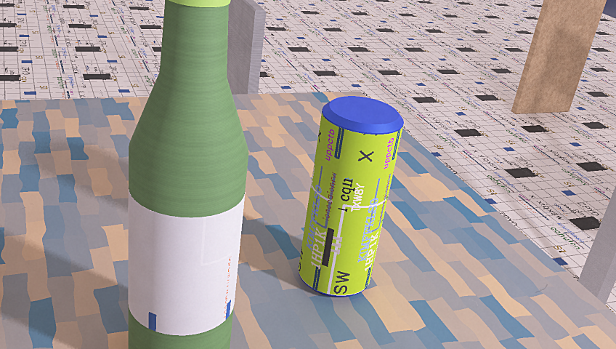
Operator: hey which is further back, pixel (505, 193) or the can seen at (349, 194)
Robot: pixel (505, 193)
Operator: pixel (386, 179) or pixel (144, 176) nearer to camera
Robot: pixel (144, 176)
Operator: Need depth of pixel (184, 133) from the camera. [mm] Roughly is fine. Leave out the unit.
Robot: 309
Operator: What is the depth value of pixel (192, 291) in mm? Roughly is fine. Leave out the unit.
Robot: 345
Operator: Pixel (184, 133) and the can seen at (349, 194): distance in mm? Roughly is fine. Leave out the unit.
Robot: 146
